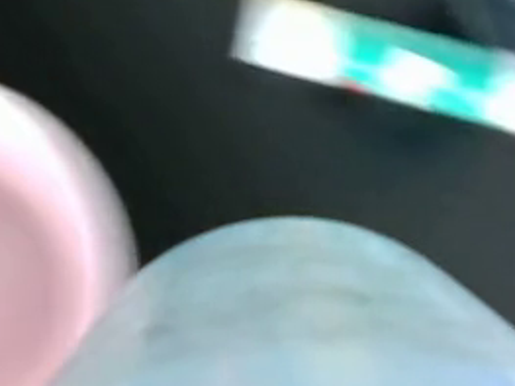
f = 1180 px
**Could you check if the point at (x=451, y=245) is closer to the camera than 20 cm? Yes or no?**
no

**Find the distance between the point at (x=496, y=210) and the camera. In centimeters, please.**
34.1 cm

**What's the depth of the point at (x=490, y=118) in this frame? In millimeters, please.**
342 mm

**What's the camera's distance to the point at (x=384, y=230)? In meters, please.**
0.335 m

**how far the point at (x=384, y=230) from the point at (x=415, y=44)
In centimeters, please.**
5.3 cm

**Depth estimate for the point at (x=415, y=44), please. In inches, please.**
13.3 in

